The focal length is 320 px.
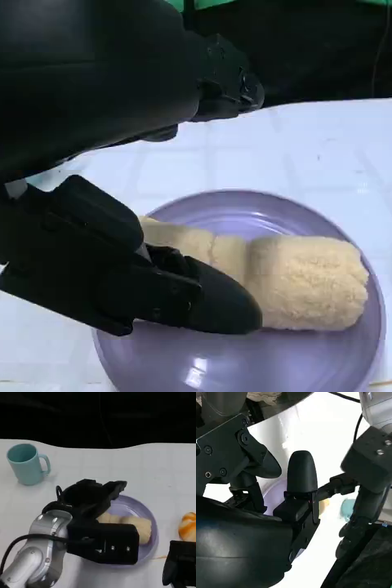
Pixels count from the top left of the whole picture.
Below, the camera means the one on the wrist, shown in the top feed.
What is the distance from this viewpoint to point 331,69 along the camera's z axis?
0.706 meters

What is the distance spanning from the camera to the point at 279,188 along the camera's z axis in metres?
0.338

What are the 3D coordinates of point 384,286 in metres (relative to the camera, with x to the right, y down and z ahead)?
(0.141, 0.068, 0.236)

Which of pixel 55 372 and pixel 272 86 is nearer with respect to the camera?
pixel 55 372

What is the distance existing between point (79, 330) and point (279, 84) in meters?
0.692

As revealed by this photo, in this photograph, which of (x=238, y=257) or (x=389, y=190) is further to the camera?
(x=389, y=190)

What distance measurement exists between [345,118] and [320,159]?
0.115m

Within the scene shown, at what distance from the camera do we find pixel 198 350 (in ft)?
0.693

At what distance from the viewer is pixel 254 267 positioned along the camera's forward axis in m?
0.196

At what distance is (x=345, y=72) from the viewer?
705mm

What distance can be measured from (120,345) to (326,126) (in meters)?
0.366

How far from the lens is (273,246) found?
0.201 metres

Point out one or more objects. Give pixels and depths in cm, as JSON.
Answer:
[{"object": "towel", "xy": [305, 277], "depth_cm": 18.7}, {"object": "plate", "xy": [281, 360], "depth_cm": 19.9}]

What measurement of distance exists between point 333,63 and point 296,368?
68.8 cm

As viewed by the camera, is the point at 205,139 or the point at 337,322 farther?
the point at 205,139

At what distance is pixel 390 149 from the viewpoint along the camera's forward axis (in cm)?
37.2

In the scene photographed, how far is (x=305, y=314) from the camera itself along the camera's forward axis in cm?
18.7

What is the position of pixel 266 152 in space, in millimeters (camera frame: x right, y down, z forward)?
(87, -54, 395)
